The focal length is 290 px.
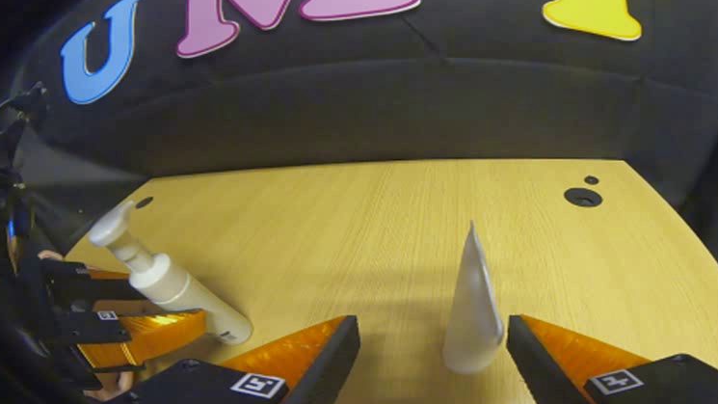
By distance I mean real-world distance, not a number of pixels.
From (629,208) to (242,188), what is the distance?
0.64 metres

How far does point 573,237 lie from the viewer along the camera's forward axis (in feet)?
0.82

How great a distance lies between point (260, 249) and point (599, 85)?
57.8 centimetres

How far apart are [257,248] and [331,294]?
14.0cm

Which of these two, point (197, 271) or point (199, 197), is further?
point (199, 197)

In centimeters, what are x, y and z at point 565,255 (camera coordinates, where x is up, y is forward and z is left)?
(-5.9, 23.4, -20.4)

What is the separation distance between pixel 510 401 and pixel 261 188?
1.612 feet

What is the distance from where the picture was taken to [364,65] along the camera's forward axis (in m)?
0.40

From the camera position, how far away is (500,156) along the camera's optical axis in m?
0.46

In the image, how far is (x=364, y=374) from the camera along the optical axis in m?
0.18

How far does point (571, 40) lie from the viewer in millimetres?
272

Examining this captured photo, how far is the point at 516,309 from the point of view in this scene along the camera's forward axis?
0.657ft

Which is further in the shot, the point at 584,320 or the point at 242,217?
the point at 242,217

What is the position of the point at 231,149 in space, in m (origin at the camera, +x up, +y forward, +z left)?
(0.128, 0.561, 0.277)

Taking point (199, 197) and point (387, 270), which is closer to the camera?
point (387, 270)

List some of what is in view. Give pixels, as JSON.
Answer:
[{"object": "white tube", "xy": [472, 310]}, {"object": "pump bottle", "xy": [169, 286]}]

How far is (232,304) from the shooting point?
274 mm

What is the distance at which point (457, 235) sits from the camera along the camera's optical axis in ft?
0.98
